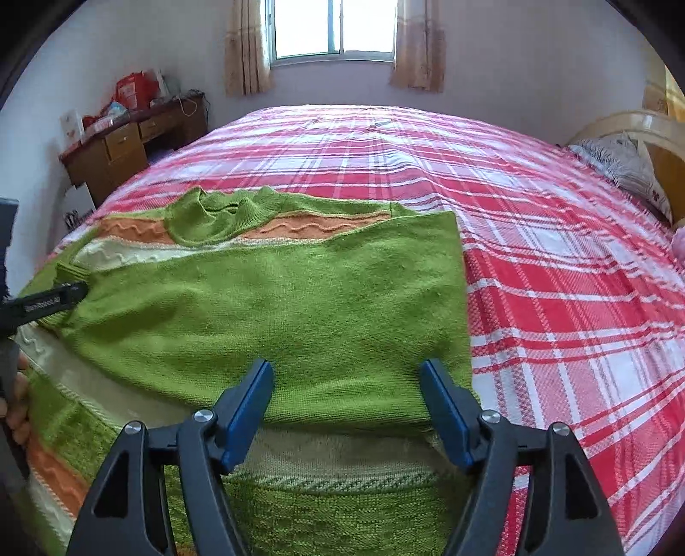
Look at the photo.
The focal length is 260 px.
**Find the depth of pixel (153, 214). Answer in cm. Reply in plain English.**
Pixel (153, 214) appears at a camera distance of 23.1 cm.

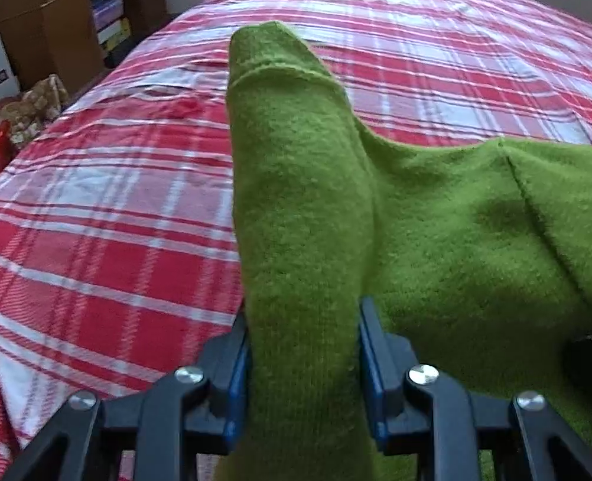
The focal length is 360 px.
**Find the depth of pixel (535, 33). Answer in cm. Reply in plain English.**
Pixel (535, 33) appears at a camera distance of 60.5 cm.

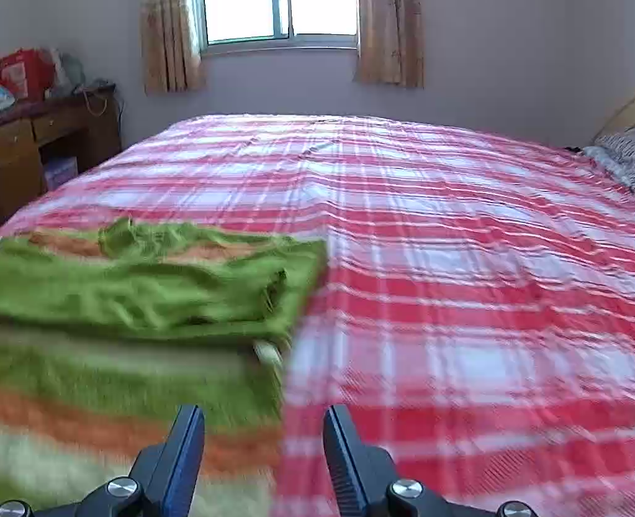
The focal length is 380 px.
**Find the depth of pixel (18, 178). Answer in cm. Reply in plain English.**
Pixel (18, 178) appears at a camera distance of 137.8 cm.

